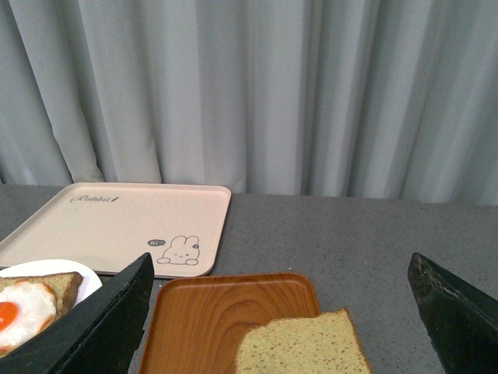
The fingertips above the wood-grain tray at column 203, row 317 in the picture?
Yes.
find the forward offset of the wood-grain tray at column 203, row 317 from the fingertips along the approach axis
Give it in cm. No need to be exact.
20 centimetres from the fingertips.
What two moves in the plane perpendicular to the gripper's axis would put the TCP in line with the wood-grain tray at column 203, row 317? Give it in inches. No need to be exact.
Move the gripper 3 inches to the left and 11 inches down.
